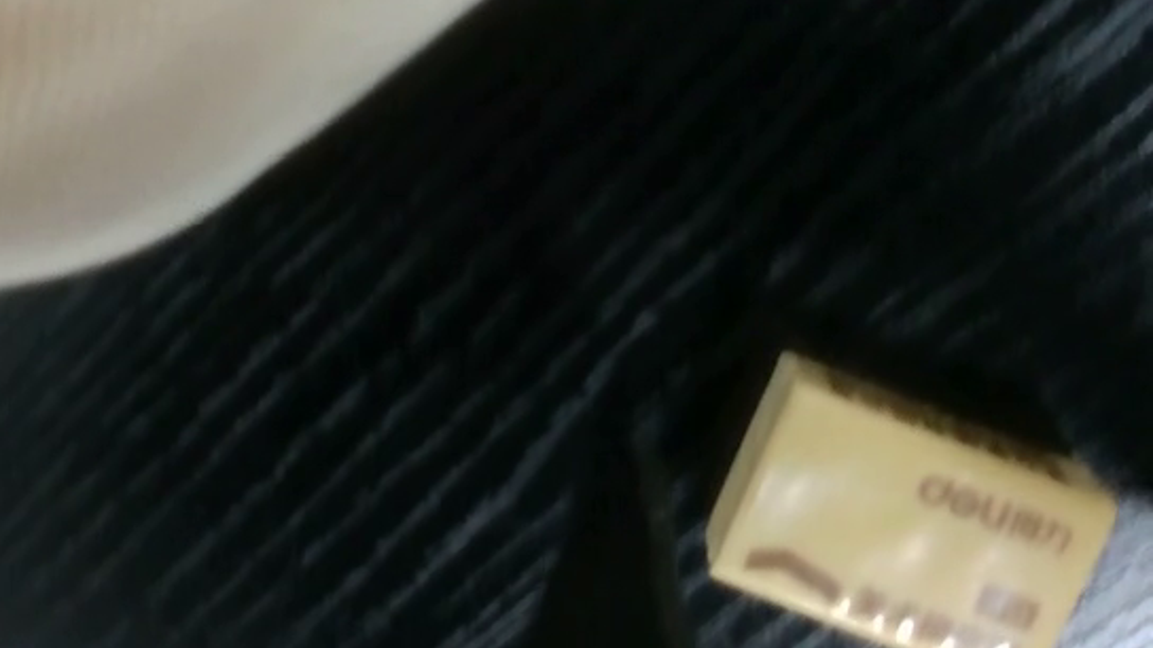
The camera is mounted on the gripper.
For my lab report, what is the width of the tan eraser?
0.9 inches
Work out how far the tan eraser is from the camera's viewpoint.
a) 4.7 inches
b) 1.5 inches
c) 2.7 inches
a
